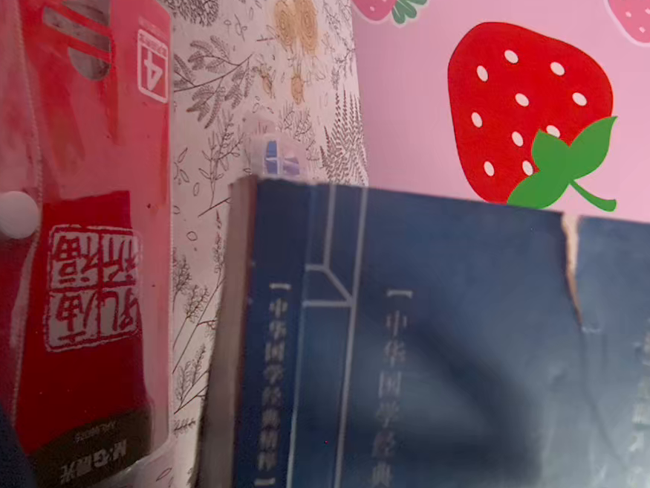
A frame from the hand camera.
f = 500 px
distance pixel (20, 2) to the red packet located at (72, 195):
5.3 cm
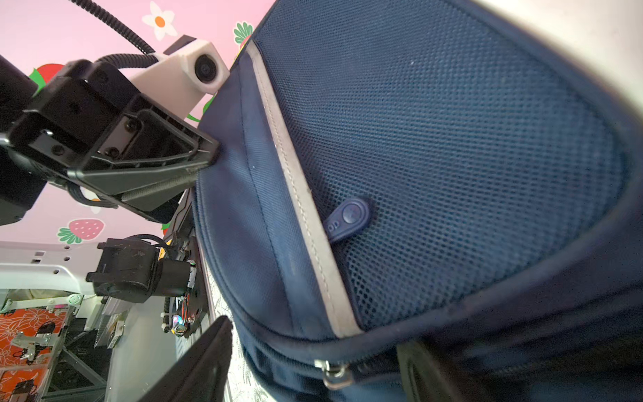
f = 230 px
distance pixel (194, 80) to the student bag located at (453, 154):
17.5 cm
